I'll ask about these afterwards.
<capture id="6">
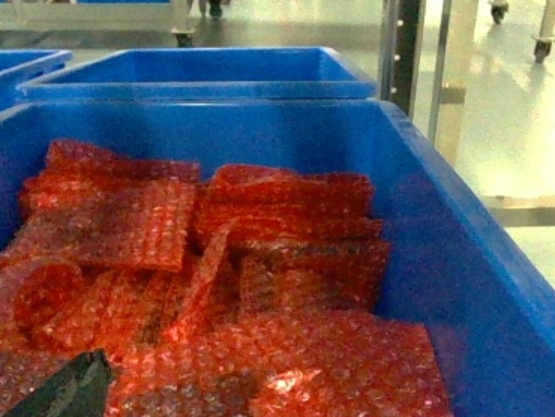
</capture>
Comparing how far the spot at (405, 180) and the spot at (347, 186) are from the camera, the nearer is the spot at (405, 180).
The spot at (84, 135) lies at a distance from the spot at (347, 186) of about ten inches.
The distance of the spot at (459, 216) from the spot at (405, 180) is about five inches.
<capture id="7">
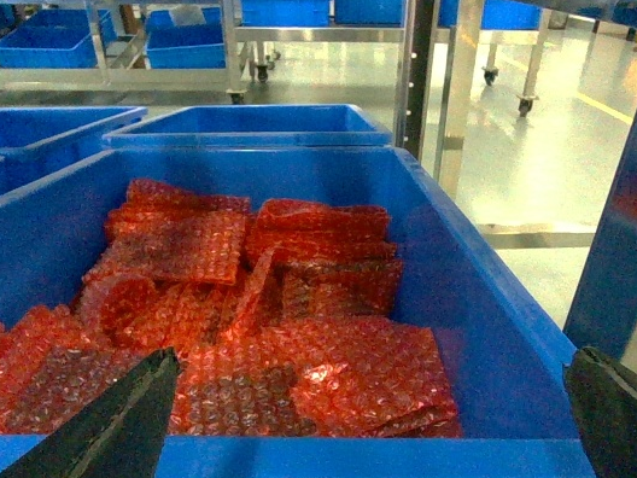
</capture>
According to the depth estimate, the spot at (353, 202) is twenty-three inches from the camera.
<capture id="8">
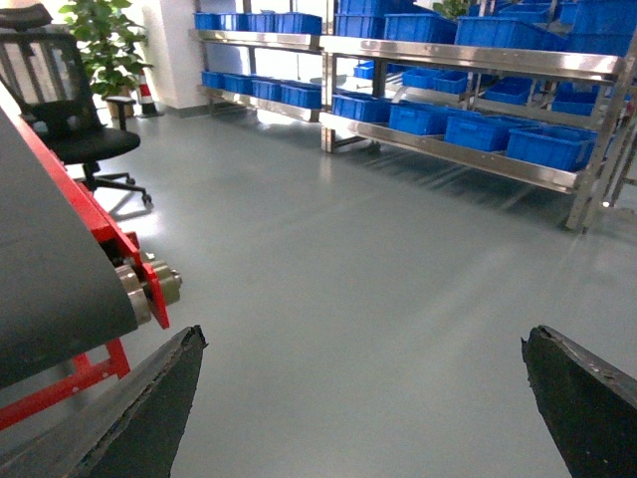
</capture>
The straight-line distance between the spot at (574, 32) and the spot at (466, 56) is twenty-four inches.
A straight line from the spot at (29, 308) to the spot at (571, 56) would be eighty-eight inches long.
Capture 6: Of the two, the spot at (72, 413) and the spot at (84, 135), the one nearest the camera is the spot at (72, 413).
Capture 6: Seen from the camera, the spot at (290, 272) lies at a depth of eighteen inches.
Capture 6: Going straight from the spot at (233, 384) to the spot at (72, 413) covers eight inches.
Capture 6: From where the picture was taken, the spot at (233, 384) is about eleven inches away.
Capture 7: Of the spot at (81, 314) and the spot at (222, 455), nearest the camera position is the spot at (222, 455).
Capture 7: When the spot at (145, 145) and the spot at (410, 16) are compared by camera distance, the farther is the spot at (410, 16).
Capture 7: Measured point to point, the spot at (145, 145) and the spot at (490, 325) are eighteen inches apart.
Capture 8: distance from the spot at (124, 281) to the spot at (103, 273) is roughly one inch
